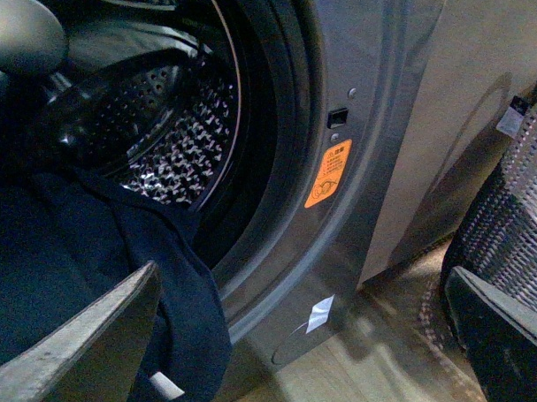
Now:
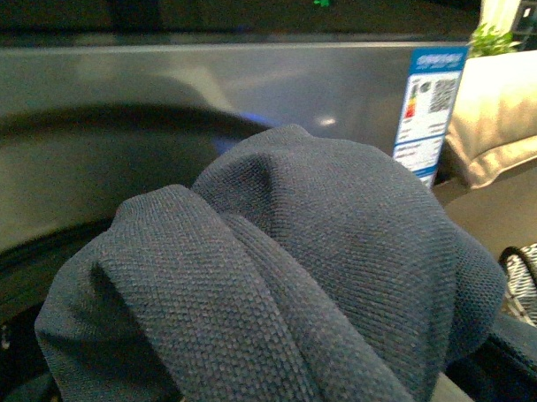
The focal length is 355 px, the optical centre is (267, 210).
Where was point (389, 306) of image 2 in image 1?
moved
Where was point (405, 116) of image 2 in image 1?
out of view
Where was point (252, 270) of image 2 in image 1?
moved
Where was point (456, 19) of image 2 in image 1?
out of view
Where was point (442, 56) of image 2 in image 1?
out of view
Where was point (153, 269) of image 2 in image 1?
moved
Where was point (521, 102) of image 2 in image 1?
out of view
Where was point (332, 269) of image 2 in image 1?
moved
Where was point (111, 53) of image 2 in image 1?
out of view
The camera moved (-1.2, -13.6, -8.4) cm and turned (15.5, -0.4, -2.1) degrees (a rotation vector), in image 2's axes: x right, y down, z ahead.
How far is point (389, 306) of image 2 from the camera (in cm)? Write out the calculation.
In image 1: it moved, so can't triangulate
Estimated depth ≈ 6.1 cm
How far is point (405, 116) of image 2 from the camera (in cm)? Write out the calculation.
In image 1: out of view, so can't triangulate
Estimated depth ≈ 27.5 cm
